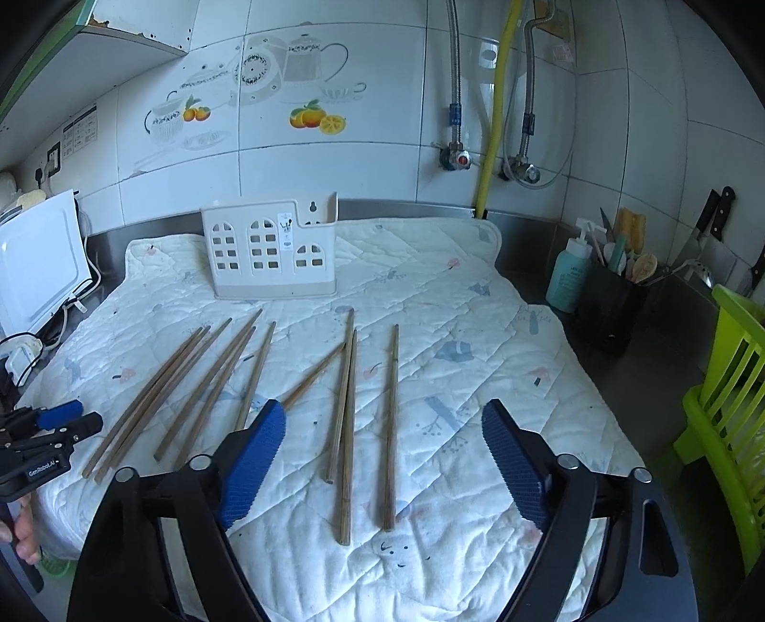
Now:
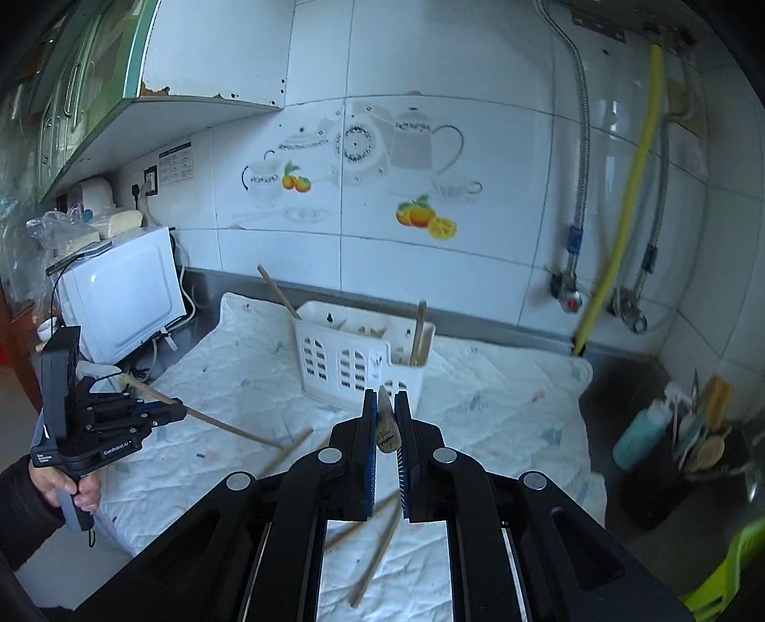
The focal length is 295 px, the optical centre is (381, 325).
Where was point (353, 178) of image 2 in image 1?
[250, 97]
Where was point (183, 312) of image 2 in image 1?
[89, 278]
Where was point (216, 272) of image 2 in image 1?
[119, 228]
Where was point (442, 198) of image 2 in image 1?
[331, 100]
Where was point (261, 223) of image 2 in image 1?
[162, 161]
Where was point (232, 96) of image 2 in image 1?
[151, 36]
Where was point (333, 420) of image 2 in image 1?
[251, 310]
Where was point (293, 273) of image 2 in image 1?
[194, 201]
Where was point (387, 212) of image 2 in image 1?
[281, 120]
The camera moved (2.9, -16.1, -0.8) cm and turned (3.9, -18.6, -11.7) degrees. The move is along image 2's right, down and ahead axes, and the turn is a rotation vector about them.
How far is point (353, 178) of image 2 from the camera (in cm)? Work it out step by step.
Same point in image 1: (250, 97)
Lens distortion: too large to triangulate
Depth ≈ 44.7 cm
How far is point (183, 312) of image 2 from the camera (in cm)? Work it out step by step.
Same point in image 1: (89, 278)
Lens distortion: too large to triangulate
Depth ≈ 64.0 cm
